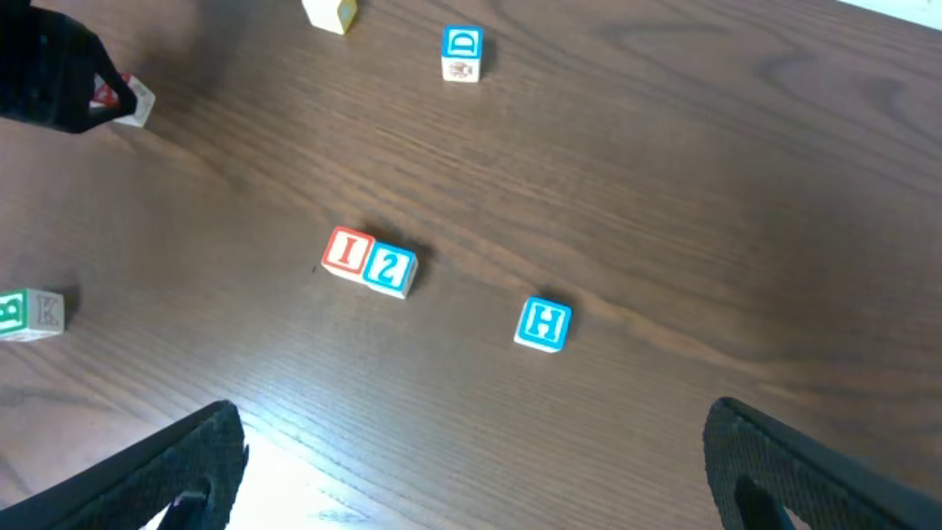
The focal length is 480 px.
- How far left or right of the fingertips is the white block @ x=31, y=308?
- It comes to 30.4 centimeters to the left.
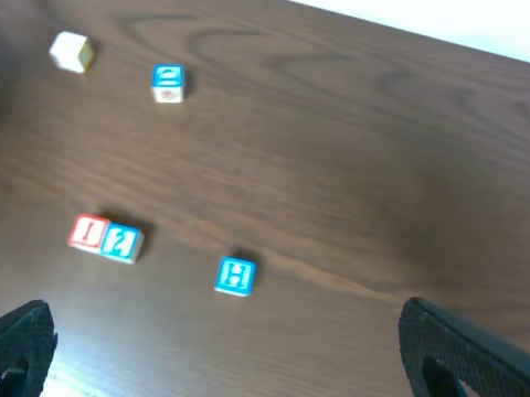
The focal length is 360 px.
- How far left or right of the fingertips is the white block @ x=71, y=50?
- It comes to 17.0 centimeters to the left.
